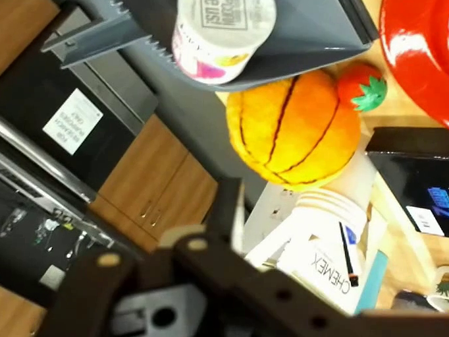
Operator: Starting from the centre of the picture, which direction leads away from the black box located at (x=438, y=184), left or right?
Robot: left
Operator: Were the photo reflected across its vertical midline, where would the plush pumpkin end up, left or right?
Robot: left
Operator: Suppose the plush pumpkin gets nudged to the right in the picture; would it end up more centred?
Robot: no
